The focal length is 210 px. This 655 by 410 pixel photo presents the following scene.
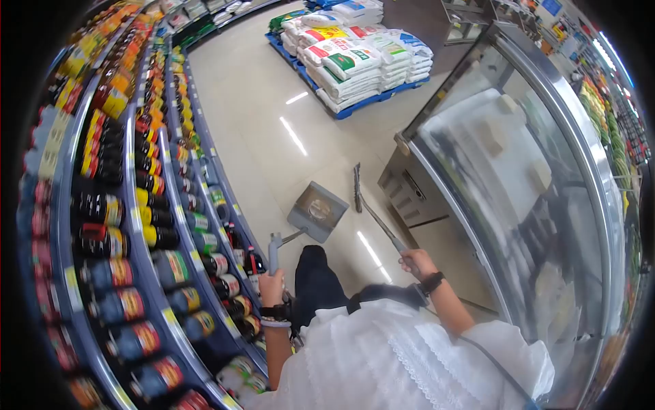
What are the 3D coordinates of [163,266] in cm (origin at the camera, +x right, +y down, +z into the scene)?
(-60.5, 18.8, 52.2)

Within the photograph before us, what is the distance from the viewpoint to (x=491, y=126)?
0.549m

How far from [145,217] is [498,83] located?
67.77 inches

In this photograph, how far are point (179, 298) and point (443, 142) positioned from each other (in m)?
1.075

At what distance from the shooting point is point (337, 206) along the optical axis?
125.0 cm

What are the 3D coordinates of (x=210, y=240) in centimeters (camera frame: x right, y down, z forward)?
(-64.3, 14.6, 91.4)

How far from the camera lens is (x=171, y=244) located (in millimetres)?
623

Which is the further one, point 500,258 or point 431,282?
point 500,258

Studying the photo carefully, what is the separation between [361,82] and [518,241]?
53.63 inches

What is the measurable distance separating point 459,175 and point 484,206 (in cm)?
15.1

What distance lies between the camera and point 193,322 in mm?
518

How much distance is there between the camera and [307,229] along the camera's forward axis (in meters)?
1.159

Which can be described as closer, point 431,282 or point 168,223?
point 431,282

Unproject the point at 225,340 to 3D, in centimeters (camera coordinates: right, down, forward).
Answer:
(-42.8, 48.8, 60.4)

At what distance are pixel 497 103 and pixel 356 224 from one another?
116.0 centimetres

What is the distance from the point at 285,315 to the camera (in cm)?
42.4

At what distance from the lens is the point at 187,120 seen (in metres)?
1.281

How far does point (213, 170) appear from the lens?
1.309m

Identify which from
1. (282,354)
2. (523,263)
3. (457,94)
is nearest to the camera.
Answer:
(282,354)

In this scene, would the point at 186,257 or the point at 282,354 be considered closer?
the point at 282,354

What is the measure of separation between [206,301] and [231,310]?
0.152 meters

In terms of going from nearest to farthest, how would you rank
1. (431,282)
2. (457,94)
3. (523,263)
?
(431,282) < (523,263) < (457,94)

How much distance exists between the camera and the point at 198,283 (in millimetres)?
651
